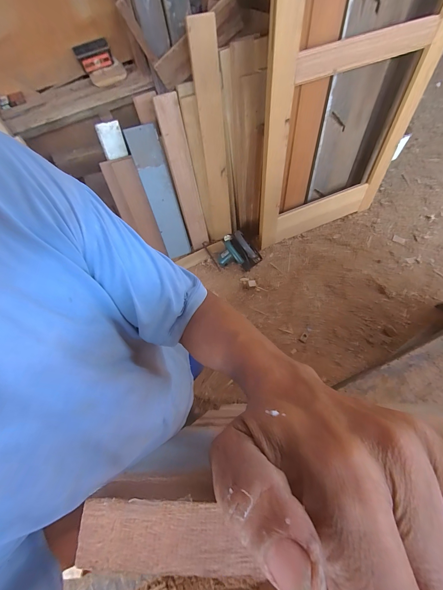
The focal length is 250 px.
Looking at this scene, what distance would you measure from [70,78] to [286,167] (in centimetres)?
97.8

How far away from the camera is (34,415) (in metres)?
0.213

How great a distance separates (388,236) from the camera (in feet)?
5.334

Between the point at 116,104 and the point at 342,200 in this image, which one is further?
the point at 342,200

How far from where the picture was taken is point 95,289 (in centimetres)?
24.6

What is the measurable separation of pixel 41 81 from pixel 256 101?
2.833 ft

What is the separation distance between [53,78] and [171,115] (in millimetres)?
457

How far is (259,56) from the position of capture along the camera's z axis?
0.989 metres

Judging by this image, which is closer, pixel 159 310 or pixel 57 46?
pixel 159 310

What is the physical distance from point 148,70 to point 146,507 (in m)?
1.354

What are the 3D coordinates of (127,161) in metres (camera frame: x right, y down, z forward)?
(-0.455, -0.647, 1.225)

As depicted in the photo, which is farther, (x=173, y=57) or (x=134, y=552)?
(x=173, y=57)

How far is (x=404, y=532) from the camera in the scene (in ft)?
0.279

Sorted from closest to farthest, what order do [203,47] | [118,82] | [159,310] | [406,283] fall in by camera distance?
1. [159,310]
2. [203,47]
3. [118,82]
4. [406,283]

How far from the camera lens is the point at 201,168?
127.4 cm

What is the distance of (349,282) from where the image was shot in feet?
4.956

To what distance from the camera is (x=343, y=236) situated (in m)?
1.612

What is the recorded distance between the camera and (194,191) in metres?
1.353

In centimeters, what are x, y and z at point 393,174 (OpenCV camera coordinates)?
(123.2, -86.8, 181.7)

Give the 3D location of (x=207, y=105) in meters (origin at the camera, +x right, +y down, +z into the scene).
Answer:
(-0.059, -0.796, 1.061)

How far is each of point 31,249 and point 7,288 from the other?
34mm

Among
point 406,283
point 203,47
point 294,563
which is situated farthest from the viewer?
point 406,283

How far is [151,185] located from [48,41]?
0.587 metres
